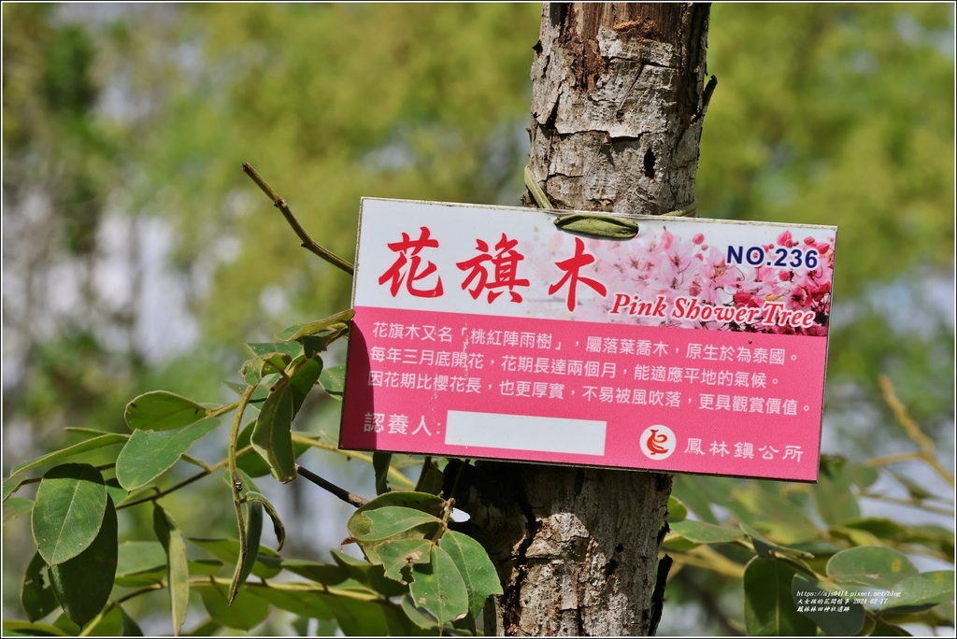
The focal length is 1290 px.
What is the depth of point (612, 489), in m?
0.57
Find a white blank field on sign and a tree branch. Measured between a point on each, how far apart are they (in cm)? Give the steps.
White blank field on sign: pixel (525, 433), depth ≈ 55.8 cm
Tree branch: pixel (295, 223), depth ≈ 56.1 cm
Offset across the image ≈ 13.5 cm
Depth offset = 56.1 - 55.8 = 0.3 cm
Total distance = sqrt(offset across the image^2 + depth offset^2) = sqrt(13.5^2 + 0.3^2) = 13.5 cm
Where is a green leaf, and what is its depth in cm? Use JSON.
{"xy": [282, 418], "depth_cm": 54.8}
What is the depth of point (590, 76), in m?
0.57
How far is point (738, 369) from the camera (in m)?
0.56
